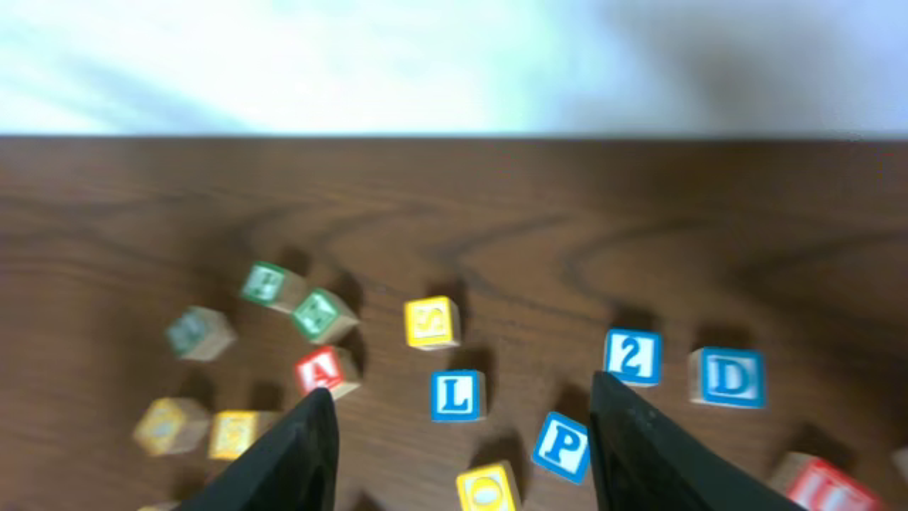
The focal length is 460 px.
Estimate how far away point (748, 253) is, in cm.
30.2
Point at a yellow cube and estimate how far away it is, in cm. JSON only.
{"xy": [487, 488], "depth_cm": 26.8}
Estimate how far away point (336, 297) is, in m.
0.354
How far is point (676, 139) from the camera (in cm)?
33.9
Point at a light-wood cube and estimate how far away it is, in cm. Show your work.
Location: (275, 288)
Edge pixels: (268, 307), (282, 268)
Apparent size = √((282 − 268)² + (307 − 268)²) = 41 px
Real size ≈ 3.1 cm
Distance = focal length × real size / apparent size = 460 × 3.1 / 41 = 34.8 cm
